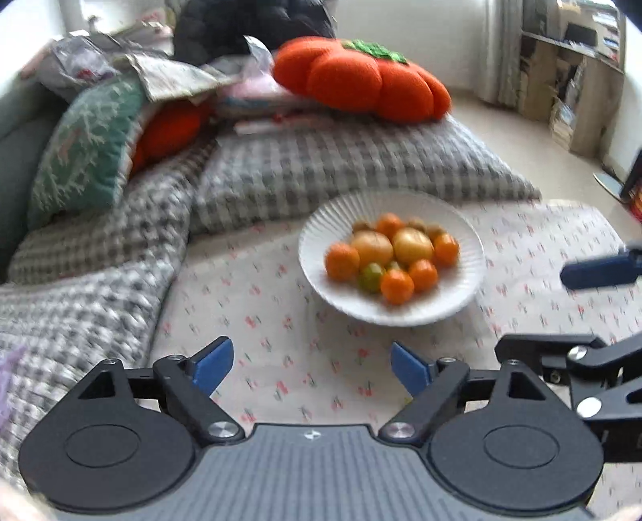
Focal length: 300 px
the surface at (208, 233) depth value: 44.1 centimeters
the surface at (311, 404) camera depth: 26.3 centimeters
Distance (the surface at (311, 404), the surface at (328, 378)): 3.0 centimeters
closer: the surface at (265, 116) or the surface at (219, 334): the surface at (219, 334)
